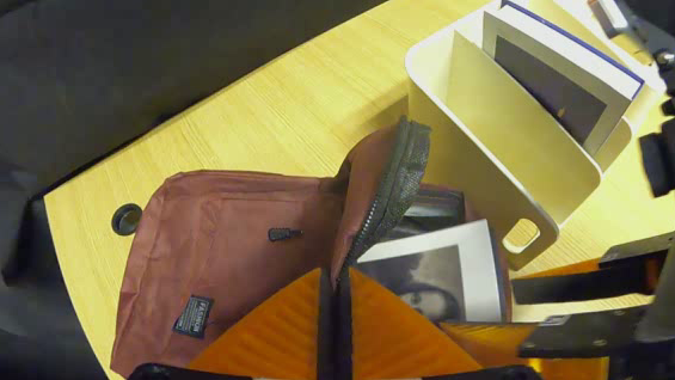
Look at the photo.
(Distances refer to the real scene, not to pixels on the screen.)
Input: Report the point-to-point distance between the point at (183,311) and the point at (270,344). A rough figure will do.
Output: 25 centimeters.
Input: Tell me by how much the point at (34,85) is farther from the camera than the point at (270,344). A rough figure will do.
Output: 20 centimeters.
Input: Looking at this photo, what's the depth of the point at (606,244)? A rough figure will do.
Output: 38 centimeters.
